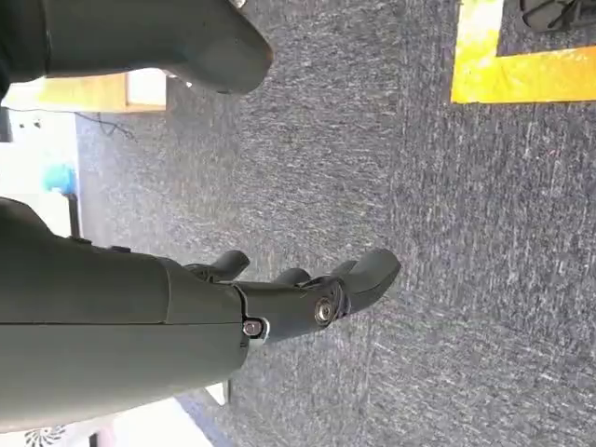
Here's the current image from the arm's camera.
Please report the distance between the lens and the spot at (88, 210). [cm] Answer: Around 259.1 centimeters.
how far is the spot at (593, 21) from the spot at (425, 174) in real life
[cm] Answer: Around 27.6 centimeters.
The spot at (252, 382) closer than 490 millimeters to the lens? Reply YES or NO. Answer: NO.
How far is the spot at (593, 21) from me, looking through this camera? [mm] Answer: Around 459 millimeters.
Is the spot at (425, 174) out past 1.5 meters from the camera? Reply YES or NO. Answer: NO.
